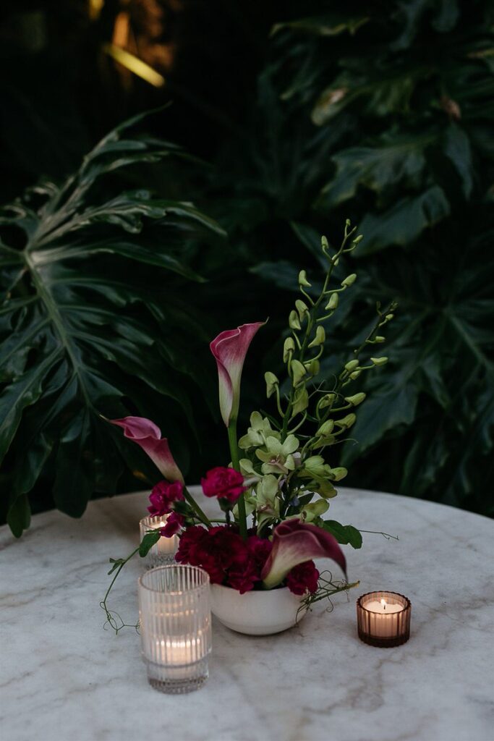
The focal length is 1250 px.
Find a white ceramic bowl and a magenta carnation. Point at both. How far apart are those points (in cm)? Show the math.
White ceramic bowl: at (256, 610), depth: about 155.2 cm
Magenta carnation: at (223, 484), depth: about 147.7 cm
Gap across the image: about 16.8 cm
Depth gap = 155.2 - 147.7 = 7.5 cm
Total distance = sqrt(gap across the image^2 + depth gap^2) = sqrt(16.8^2 + 7.5^2) = 18.4 cm
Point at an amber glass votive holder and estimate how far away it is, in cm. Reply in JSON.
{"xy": [383, 620], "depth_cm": 154.3}
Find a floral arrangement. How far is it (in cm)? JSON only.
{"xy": [270, 458], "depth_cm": 154.7}
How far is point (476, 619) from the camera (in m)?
1.62
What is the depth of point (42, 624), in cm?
163.9
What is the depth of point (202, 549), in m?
1.54
